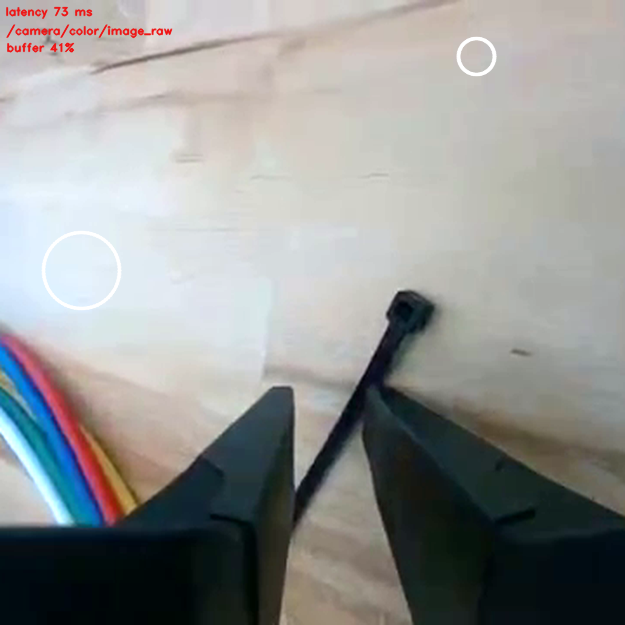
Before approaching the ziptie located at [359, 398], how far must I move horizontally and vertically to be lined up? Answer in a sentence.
Move the gripper 0.001 meters to the right and 0.011 meters up.
